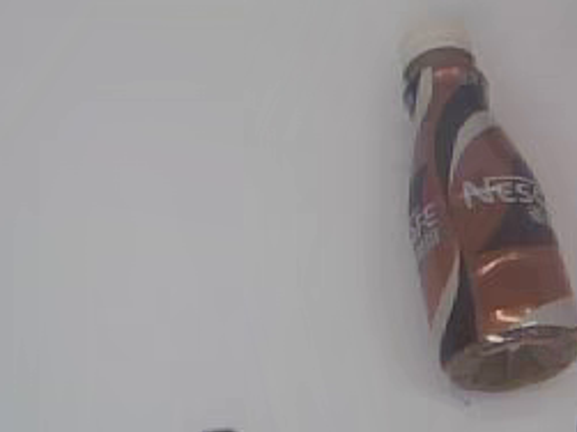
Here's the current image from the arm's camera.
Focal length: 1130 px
Prompt: So how far away from us is the bottle at (x=495, y=286) in this picture in mm? Format: JSON
Response: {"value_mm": 425}

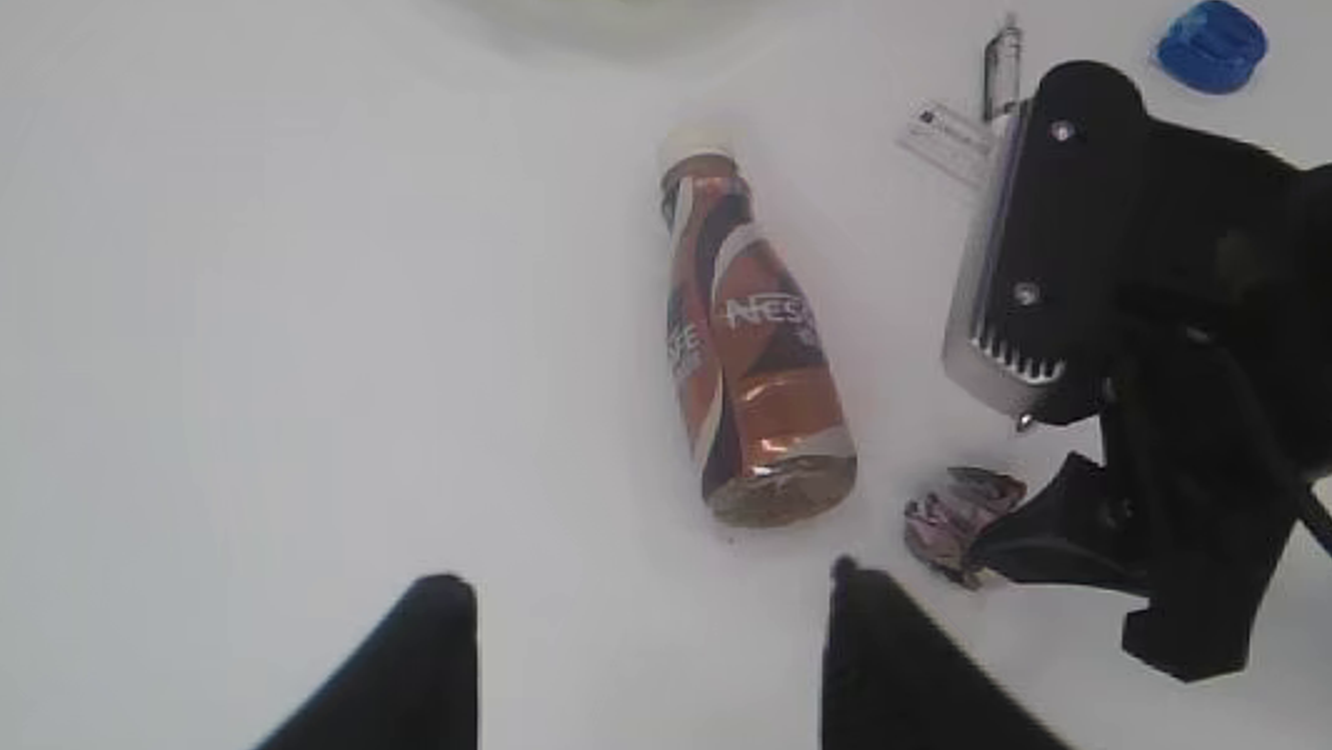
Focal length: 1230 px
Prompt: So how far away from us is the white cap in this picture in mm? Format: JSON
Response: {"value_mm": 504}

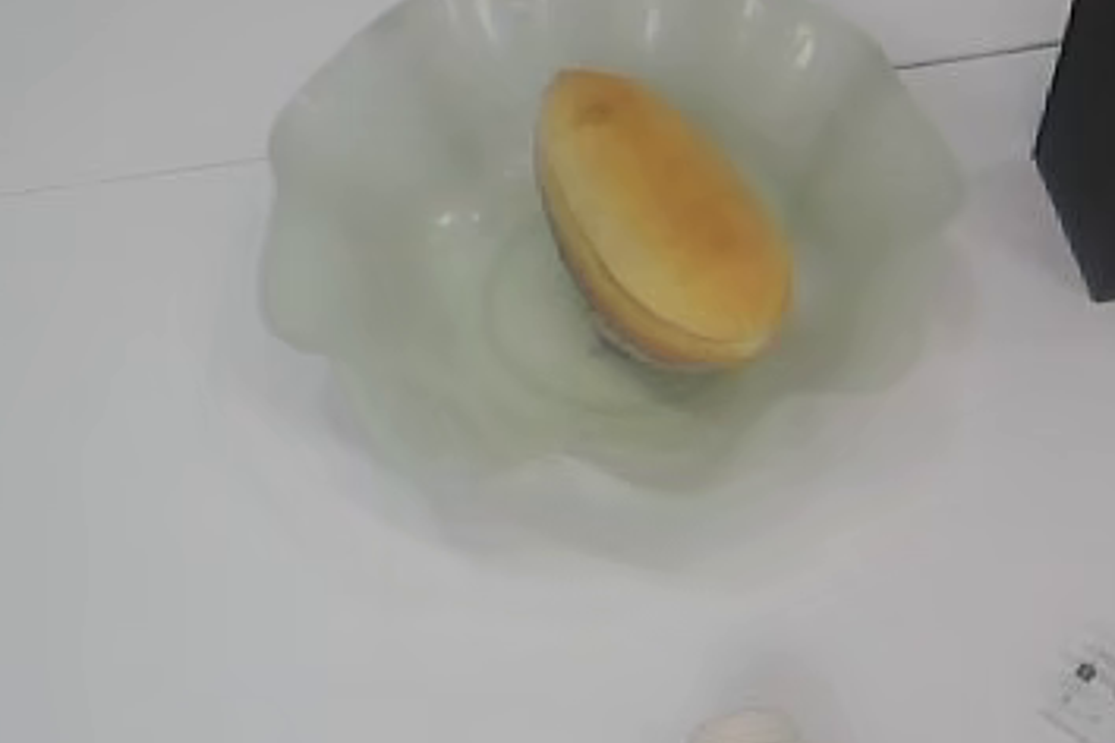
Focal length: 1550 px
Prompt: So how far away from us is the bread in this picture in mm? Format: JSON
Response: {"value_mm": 465}

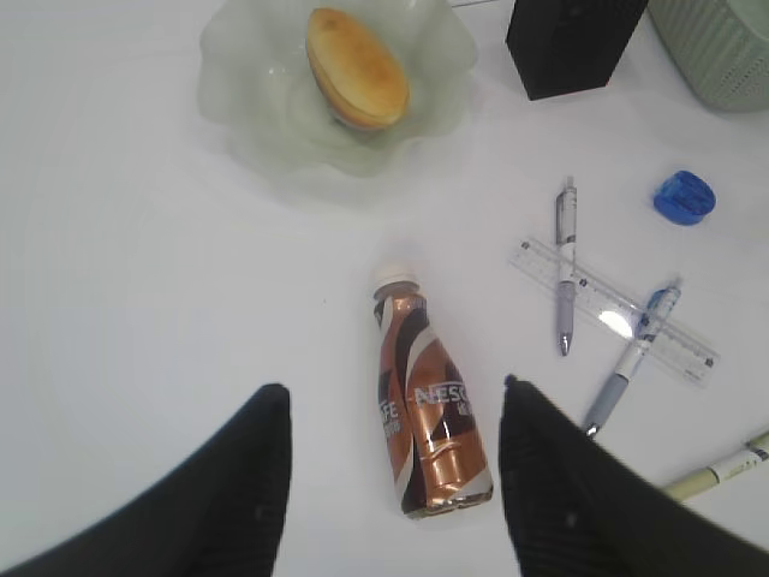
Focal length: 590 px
Prompt: So how far away from us is the bread in this picture in mm? Format: JSON
Response: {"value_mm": 447}

